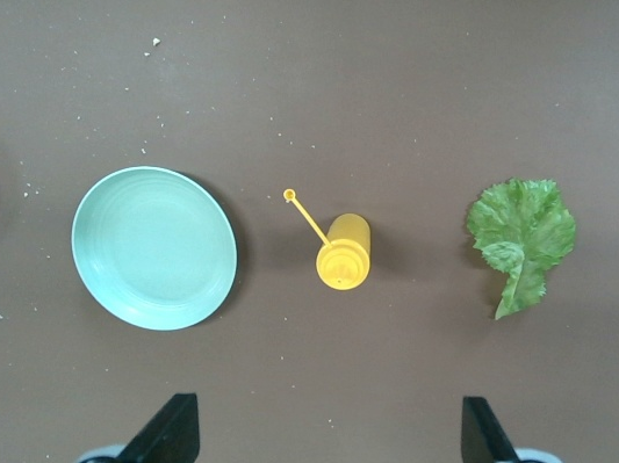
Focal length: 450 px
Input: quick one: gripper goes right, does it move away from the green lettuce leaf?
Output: No.
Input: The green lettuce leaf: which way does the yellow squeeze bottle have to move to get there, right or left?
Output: Right.
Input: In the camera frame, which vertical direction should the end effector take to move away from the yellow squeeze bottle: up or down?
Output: Down.
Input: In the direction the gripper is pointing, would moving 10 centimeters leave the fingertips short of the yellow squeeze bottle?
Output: Yes.
